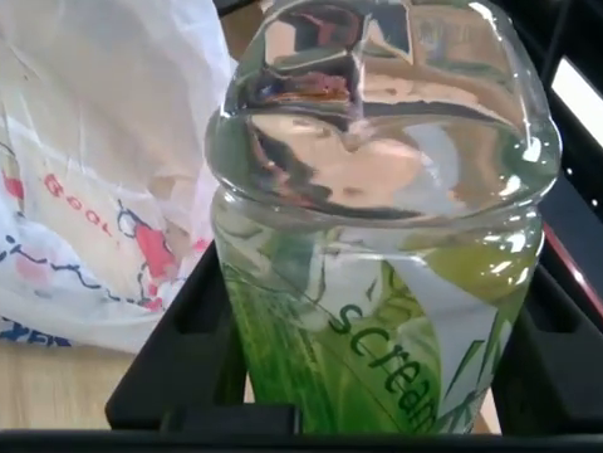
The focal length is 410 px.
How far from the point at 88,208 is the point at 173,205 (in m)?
0.093

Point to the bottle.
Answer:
(378, 252)

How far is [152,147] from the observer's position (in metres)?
0.395

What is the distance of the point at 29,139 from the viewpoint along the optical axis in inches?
10.79

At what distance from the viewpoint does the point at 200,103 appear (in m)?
0.361

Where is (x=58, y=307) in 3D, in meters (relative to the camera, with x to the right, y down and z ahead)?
(-0.103, 0.034, 0.182)

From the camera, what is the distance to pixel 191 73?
350mm

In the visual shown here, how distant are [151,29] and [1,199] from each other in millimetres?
211

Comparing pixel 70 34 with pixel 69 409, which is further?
pixel 70 34

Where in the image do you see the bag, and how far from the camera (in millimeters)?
(44, 189), 265 millimeters

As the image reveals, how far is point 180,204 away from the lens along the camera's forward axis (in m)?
0.381

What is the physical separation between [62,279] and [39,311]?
0.051ft

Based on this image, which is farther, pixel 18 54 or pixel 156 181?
pixel 156 181

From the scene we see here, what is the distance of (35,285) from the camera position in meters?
0.174

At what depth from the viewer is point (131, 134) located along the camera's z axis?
0.387m

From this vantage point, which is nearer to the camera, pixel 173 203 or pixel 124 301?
pixel 124 301

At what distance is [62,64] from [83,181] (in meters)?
0.103

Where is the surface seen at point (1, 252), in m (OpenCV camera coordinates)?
(-0.115, 0.010, 0.167)

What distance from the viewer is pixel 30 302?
0.574 feet
